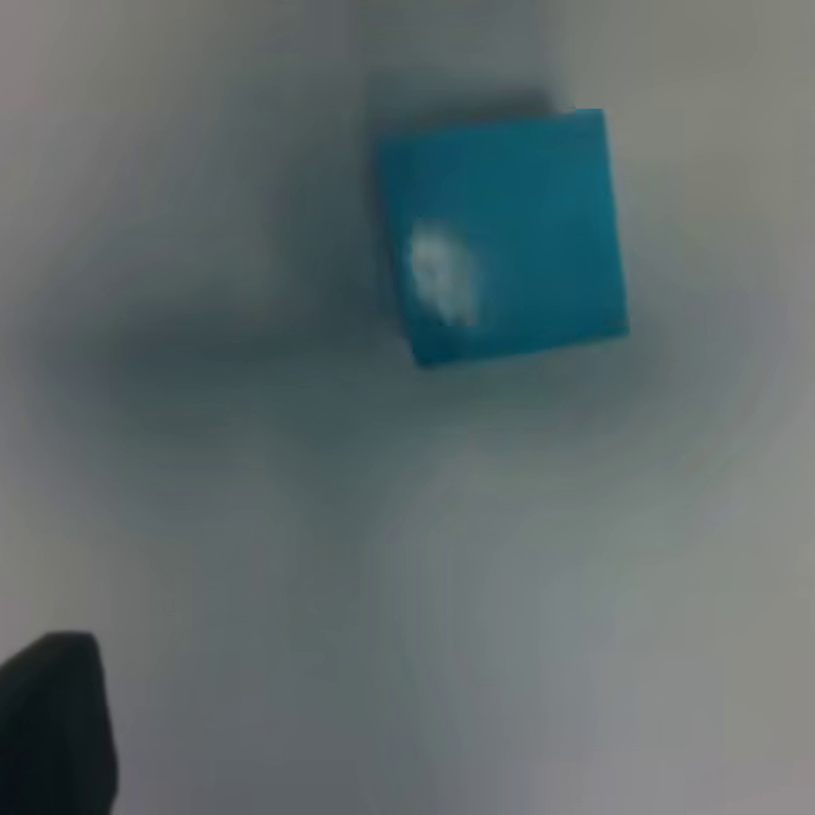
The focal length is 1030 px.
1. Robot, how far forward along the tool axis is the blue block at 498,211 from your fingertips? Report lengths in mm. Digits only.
85
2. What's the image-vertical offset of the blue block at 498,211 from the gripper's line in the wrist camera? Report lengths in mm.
up 36
